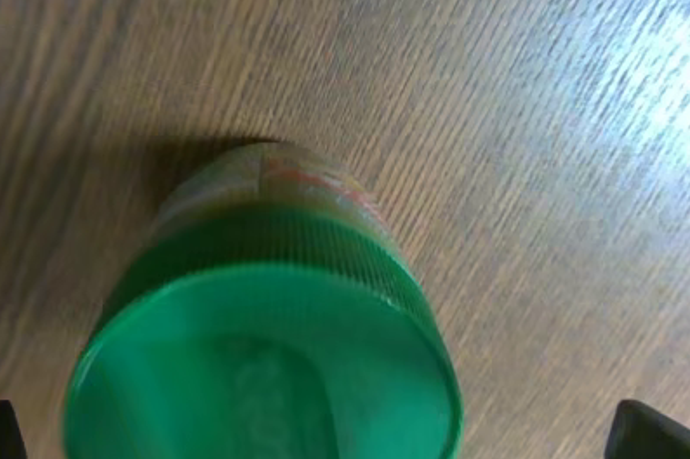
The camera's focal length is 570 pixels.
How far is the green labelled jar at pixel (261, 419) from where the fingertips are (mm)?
11 mm
